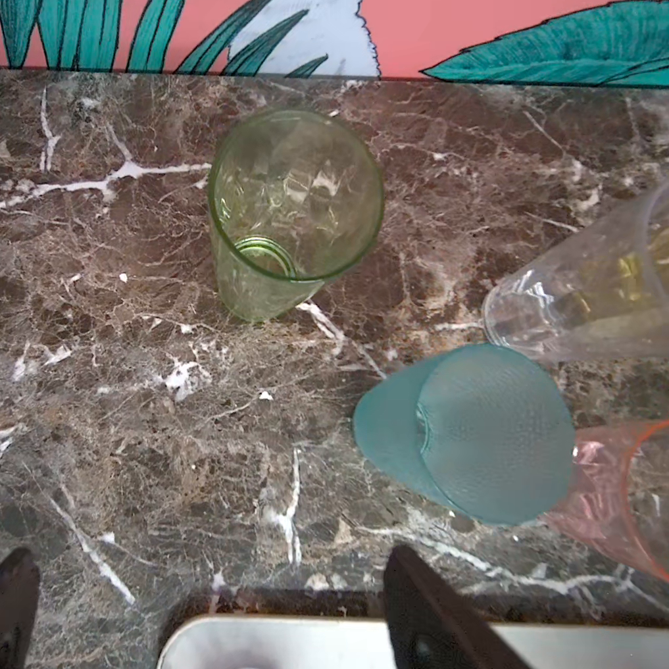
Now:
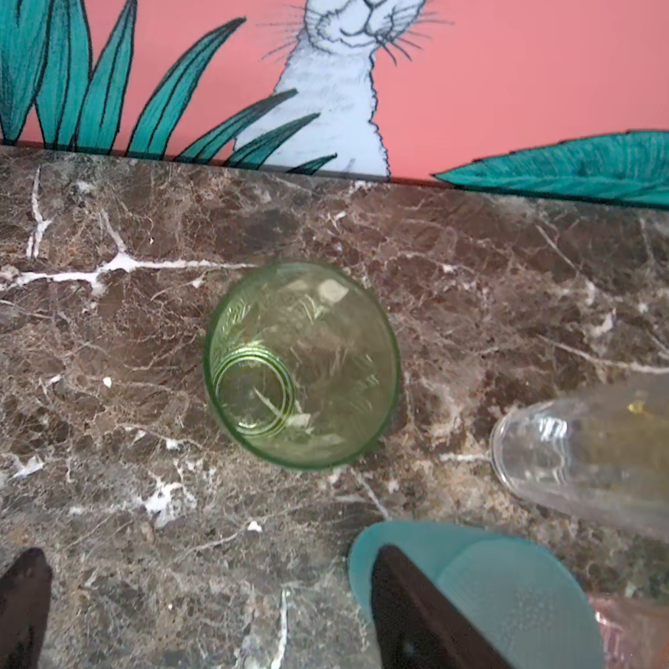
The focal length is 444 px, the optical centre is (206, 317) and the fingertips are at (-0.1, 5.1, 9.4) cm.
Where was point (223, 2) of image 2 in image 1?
out of view
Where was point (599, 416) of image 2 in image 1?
[574, 253]
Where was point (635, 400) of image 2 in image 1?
[604, 234]
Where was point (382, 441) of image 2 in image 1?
[380, 316]
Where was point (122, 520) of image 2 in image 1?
[145, 396]
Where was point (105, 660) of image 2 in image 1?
[138, 513]
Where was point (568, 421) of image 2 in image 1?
[549, 268]
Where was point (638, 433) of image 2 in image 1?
[605, 253]
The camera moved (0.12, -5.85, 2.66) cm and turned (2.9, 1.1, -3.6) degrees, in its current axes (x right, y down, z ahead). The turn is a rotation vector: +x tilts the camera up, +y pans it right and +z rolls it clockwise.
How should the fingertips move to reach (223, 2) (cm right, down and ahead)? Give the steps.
Match in image 1: out of view, so can't triangulate
Estimated depth ~ 25.2 cm
Right of the camera ~ 1.0 cm
Down from the camera ~ -16.7 cm
From the fingertips = (right, down, depth) - fingertips = (1.0, -16.7, 25.2) - (-0.1, 5.1, 9.4) = (1.1, -21.8, 15.8) cm
Is that point where the fingertips would close? no
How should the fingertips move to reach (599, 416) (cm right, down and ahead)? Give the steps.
Match in image 1: (574, 253)
Lens distortion: small, but non-square pixels can throw off triangulation
Estimated depth ~ 23.5 cm
Right of the camera ~ 20.9 cm
Down from the camera ~ 4.9 cm
From the fingertips = (right, down, depth) - fingertips = (20.9, 4.9, 23.5) - (-0.1, 5.1, 9.4) = (21.0, -0.2, 14.1) cm
Is that point where the fingertips would close? no
